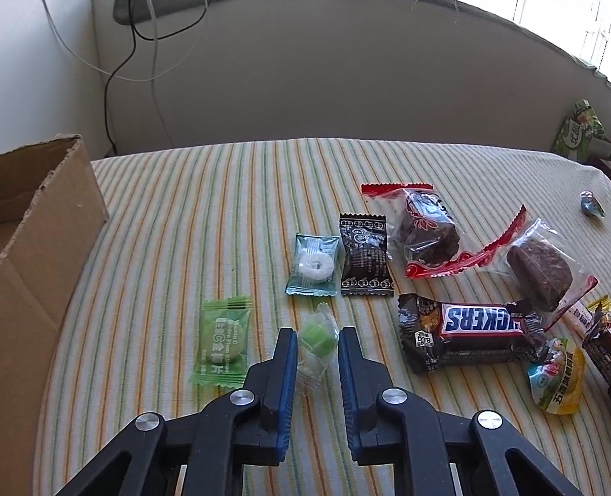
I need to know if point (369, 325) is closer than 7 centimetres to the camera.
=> no
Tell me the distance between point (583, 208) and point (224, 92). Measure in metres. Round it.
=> I'd say 0.57 metres.
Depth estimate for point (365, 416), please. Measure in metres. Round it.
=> 0.07 metres, roughly.
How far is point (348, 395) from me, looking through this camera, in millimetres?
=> Somewhere near 81 millimetres.
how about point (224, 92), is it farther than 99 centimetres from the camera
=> no
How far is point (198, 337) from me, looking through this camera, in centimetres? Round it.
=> Around 13 centimetres.
